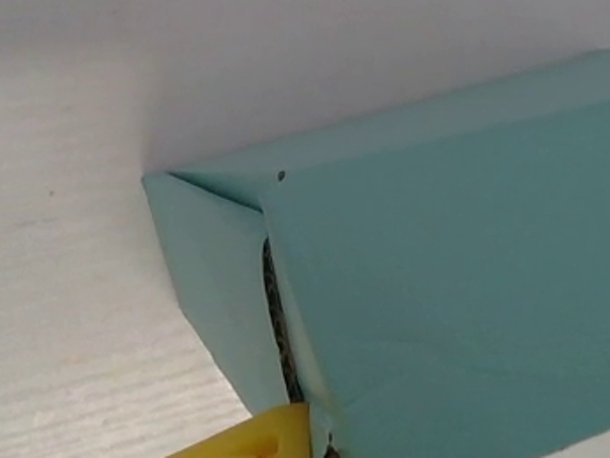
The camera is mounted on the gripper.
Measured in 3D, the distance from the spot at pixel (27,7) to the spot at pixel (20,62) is 1.3 cm.
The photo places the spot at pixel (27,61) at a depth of 16.0 cm.
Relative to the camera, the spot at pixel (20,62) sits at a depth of 15.9 cm.
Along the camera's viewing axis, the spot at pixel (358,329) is 7.5 cm out.
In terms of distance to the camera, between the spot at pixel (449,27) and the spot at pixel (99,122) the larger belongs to the spot at pixel (449,27).
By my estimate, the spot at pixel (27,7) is 15.7 cm from the camera.
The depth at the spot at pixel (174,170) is 17.2 cm.
